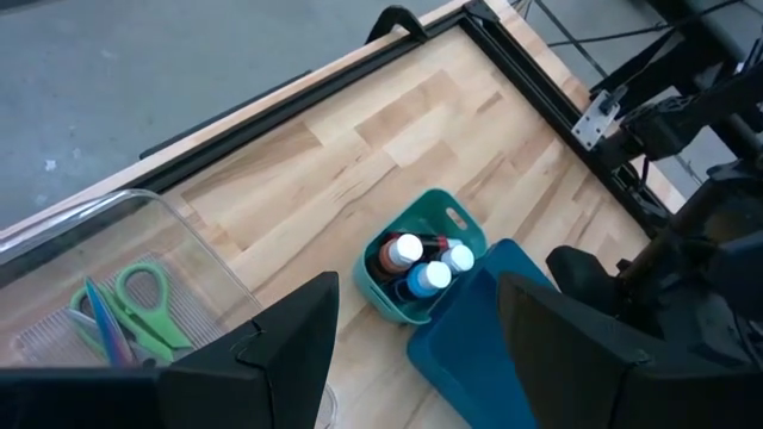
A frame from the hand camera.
Q1. Nudging the scissors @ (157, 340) so it sits further from the image's vertical centre line means moving it which way, left or right?
A1. left

Q2. If the gripper must move toward the scissors, should it shift right or left in this view?
A2. left

